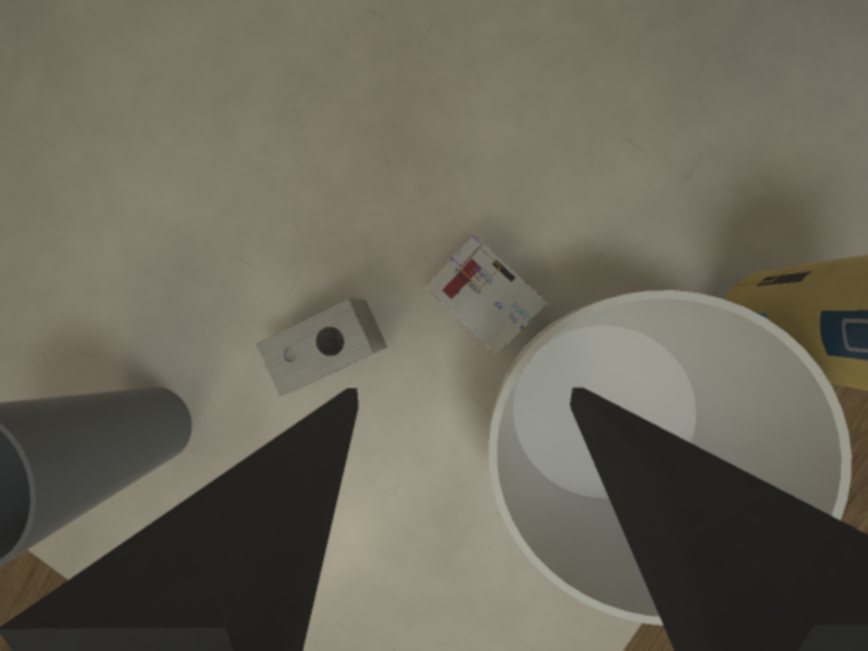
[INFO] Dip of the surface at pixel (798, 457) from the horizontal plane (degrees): 85
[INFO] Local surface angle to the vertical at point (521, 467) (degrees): 15
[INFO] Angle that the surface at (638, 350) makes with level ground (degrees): 0
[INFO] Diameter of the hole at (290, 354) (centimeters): 1
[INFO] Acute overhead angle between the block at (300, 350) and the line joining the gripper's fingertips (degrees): 25
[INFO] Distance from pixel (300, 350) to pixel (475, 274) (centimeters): 12
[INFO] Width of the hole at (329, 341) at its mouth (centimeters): 2
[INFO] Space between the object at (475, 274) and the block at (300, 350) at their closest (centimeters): 4
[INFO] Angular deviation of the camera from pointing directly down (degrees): 7
